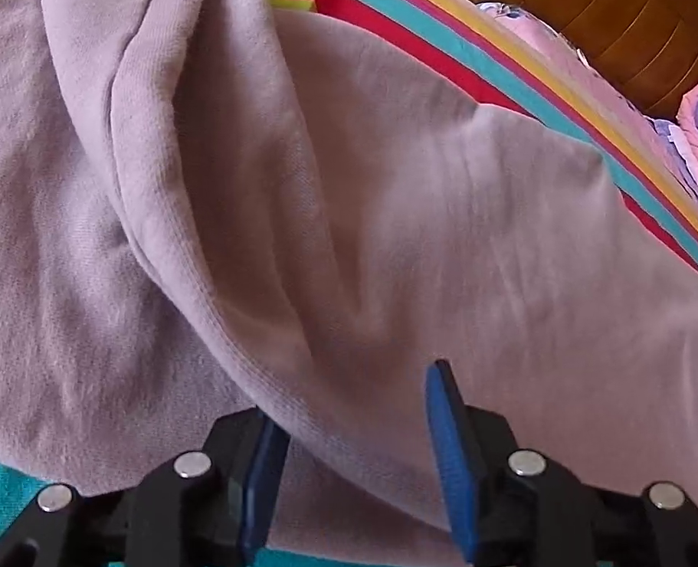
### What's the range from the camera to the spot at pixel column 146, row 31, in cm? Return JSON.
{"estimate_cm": 12.6}

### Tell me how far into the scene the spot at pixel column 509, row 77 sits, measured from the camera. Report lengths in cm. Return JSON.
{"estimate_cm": 38.2}

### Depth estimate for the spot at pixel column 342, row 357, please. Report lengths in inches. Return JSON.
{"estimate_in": 5.5}

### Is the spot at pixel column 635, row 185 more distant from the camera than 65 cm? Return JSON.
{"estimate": false}

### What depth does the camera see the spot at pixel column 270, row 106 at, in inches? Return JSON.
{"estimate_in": 5.7}

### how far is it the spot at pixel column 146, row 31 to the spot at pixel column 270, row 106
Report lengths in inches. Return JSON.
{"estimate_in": 1.9}

